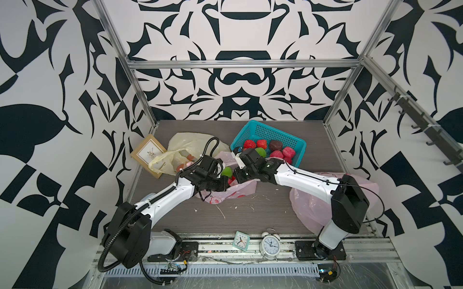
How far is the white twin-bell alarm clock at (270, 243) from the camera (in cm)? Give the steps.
Real size ~ 8.4 cm
Opposite edges: (260, 241), (280, 245)
Apparent size = sqrt((280 - 260)**2 + (245 - 241)**2) = 20 px
Focal length ~ 180 px
Distance from the camera = focal length * real size / apparent size = 180 * 8.4 / 20 = 75.6 cm
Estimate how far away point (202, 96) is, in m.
1.110
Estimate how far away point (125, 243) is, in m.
0.424
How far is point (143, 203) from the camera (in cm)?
45.3
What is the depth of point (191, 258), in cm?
73.4
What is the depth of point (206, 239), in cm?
79.9
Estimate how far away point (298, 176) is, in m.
0.544
